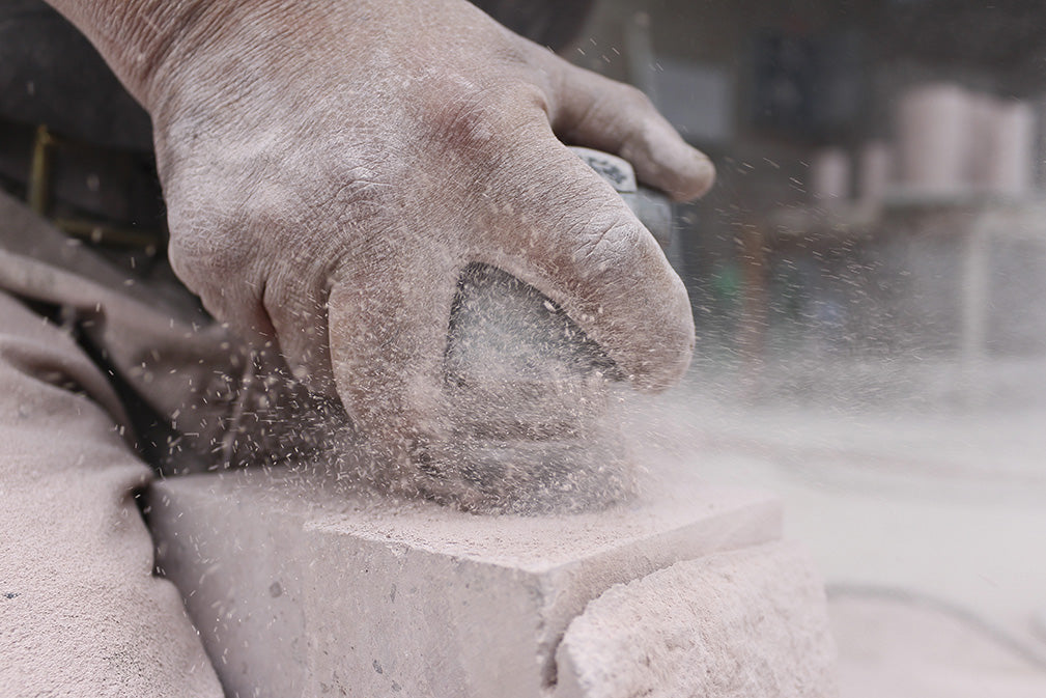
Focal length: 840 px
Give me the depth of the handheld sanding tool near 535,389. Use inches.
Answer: 7.9 inches
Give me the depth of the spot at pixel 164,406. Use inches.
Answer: 10.7 inches
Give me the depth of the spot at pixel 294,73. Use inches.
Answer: 8.2 inches
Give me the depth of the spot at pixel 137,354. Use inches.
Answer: 10.7 inches
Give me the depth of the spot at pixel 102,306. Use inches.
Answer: 10.6 inches
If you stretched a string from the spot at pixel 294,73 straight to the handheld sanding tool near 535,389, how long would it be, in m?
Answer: 0.098 metres
